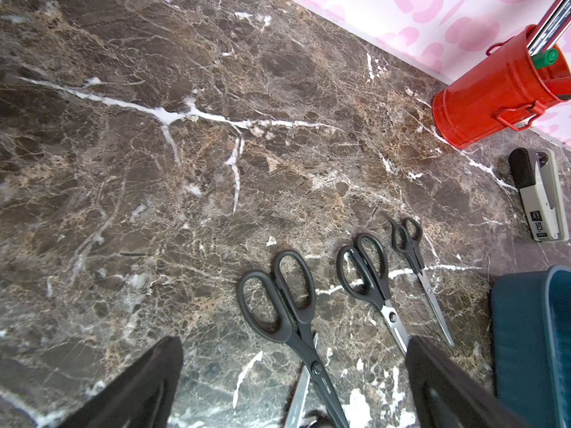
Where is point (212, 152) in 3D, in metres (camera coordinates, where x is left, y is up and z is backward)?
(0.068, 0.054, -0.228)

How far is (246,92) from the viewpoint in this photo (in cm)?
25.3

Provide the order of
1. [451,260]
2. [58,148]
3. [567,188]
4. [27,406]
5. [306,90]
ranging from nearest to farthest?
[27,406] → [58,148] → [306,90] → [451,260] → [567,188]

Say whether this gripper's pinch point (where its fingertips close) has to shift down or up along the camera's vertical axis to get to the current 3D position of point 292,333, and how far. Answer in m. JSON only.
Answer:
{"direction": "down", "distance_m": 0.049}

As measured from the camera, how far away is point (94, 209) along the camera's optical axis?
0.615 ft

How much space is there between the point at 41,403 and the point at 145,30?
285mm

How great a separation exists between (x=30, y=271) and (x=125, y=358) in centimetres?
8.5

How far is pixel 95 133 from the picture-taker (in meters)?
0.20

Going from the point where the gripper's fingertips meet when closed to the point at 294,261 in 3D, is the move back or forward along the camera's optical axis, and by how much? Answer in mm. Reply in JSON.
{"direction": "forward", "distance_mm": 140}

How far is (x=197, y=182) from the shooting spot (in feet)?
0.71

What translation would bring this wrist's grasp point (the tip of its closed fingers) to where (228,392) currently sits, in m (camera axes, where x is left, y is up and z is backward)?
(0.049, -0.083, -0.098)

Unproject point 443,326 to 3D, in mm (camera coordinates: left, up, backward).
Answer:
(-189, -126, -280)

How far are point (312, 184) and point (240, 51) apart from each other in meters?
0.15

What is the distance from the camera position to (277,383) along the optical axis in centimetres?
20.8

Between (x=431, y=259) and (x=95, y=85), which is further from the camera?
(x=431, y=259)

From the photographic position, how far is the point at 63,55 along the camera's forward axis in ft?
0.66

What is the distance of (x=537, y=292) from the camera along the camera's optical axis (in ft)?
0.87

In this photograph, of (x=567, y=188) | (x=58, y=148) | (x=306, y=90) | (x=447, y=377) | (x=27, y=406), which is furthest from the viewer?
(x=567, y=188)

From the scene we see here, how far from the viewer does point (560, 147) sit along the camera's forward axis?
47.6 cm

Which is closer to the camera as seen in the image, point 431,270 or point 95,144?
point 95,144

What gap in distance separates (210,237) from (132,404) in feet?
0.49

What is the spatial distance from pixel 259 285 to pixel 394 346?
0.532 ft

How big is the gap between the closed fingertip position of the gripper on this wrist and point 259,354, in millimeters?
131

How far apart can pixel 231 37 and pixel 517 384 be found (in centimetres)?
47.9

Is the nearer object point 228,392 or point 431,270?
point 228,392

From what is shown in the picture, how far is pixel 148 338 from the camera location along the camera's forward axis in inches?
7.20

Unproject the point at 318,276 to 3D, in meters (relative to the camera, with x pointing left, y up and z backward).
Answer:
(-0.034, -0.059, -0.241)
